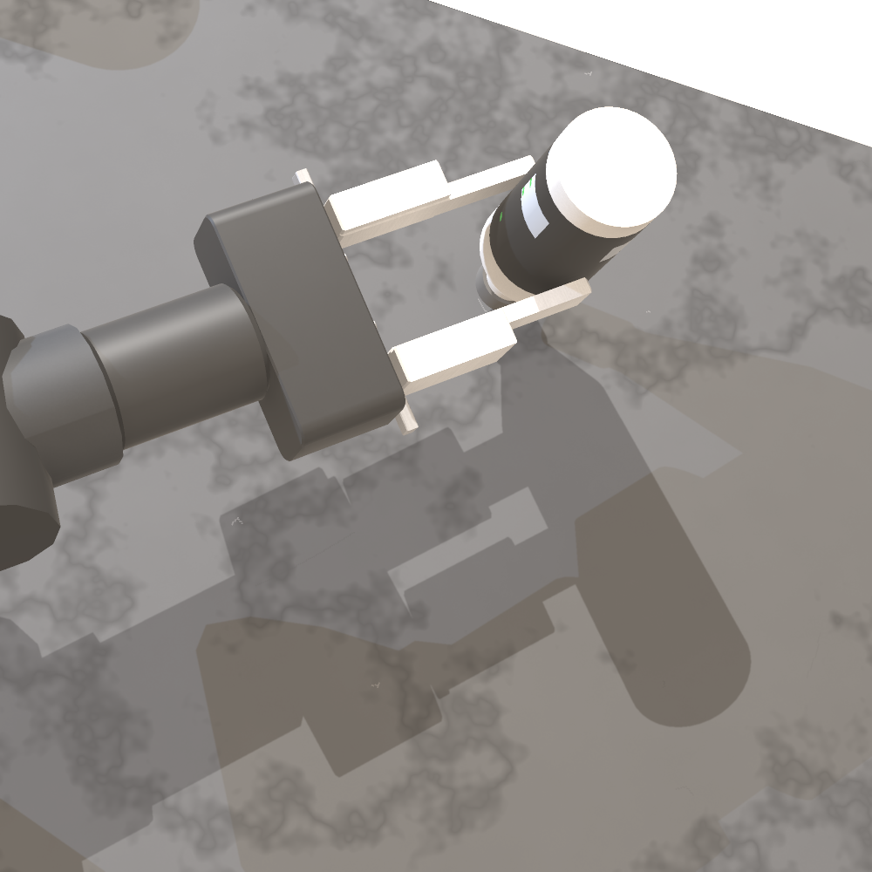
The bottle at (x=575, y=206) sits 100cm from the camera.
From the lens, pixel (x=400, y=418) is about 104cm away.
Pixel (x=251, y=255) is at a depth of 102cm.
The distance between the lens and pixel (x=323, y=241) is 103cm.
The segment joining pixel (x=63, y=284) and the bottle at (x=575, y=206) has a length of 30cm.
